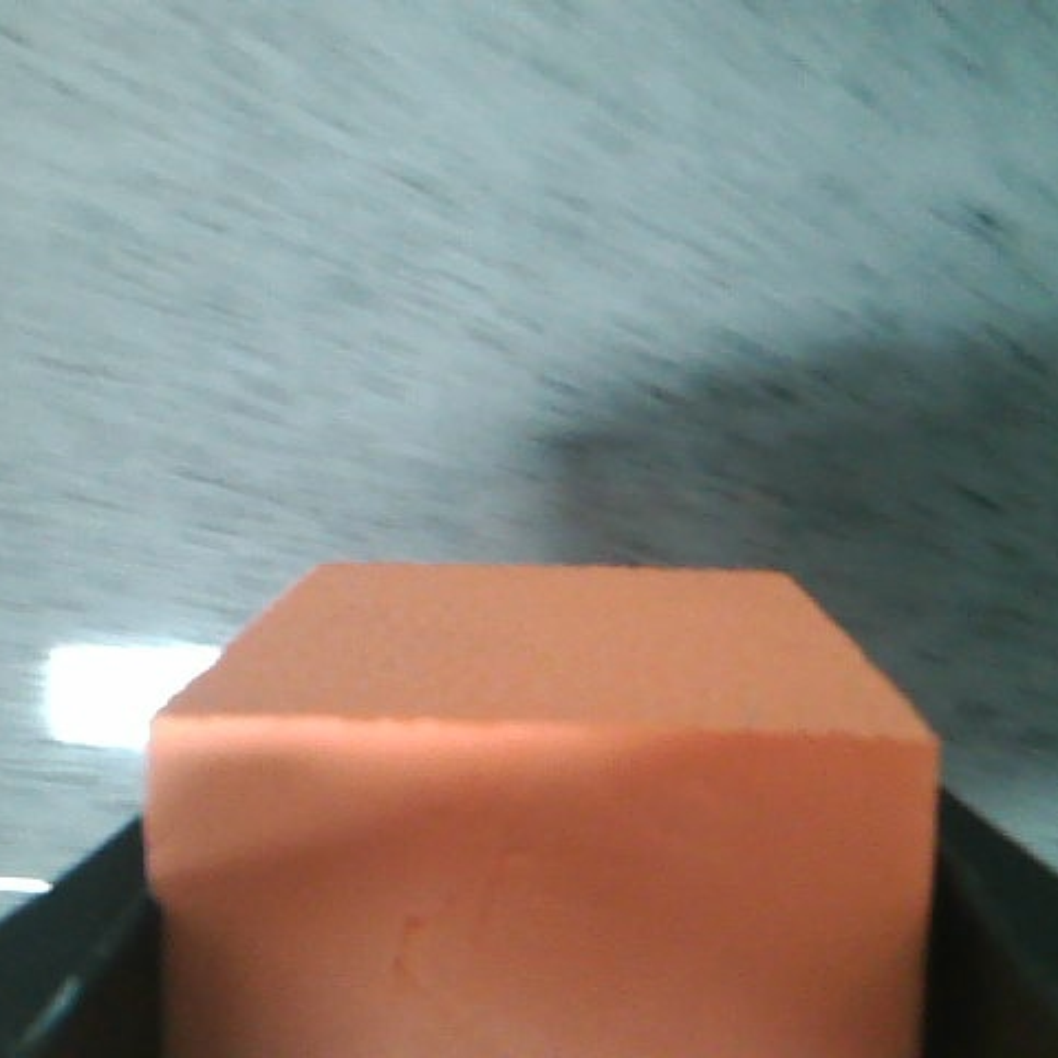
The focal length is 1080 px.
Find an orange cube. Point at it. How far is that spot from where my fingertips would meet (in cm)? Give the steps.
Where the fingertips would meet: pixel (565, 801), depth: about 11.7 cm
Orange cube: pixel (541, 805), depth: about 7.6 cm
Forward = object depth - fingertip depth = 7.6 - 11.7 = -4.1 cm
Right of the fingertips: about -0.3 cm
Down from the fingertips: about -1.1 cm
Distance = sqrt(forward^2 + right^2 + down^2) = sqrt((-4.1)^2 + (-0.3)^2 + (-1.1)^2) = 4.3 cm
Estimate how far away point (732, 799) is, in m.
0.076
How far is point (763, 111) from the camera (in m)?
0.166
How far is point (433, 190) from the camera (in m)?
0.175
